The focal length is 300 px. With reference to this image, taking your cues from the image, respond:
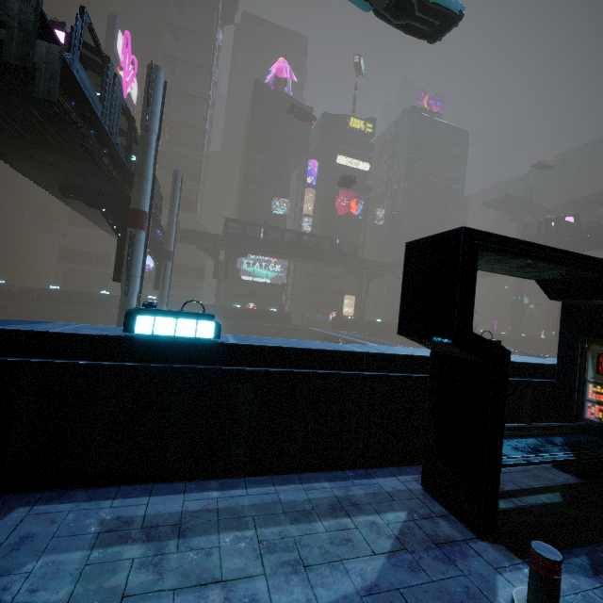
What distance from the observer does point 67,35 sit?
480 inches

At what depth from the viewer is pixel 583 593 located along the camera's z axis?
3.14m

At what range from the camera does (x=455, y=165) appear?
2837 inches

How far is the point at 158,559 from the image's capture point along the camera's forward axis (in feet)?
9.89

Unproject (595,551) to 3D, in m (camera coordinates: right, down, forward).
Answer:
(3.69, 3.13, 3.78)

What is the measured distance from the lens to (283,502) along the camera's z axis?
4090 millimetres

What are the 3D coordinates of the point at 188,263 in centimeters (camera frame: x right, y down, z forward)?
(-2146, -727, 5747)

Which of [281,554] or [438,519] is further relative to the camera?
[438,519]

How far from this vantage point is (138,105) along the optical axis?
54.8m

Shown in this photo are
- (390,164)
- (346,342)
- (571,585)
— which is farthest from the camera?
(390,164)

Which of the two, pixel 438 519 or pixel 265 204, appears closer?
pixel 438 519

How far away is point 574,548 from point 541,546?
1620 mm

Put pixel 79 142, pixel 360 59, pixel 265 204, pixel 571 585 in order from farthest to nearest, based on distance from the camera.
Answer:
pixel 360 59, pixel 265 204, pixel 79 142, pixel 571 585

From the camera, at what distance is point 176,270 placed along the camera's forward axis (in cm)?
5703

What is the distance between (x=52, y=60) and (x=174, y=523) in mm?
11359

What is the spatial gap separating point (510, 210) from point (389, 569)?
264ft

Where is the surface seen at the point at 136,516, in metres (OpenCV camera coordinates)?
(-1.95, 2.54, 3.55)

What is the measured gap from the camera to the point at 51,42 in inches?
316

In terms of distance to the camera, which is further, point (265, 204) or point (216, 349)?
point (265, 204)

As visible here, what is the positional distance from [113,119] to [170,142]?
51228 mm

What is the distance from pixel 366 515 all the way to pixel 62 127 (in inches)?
564

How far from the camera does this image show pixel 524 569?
3371 millimetres

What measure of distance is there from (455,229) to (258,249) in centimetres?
4491
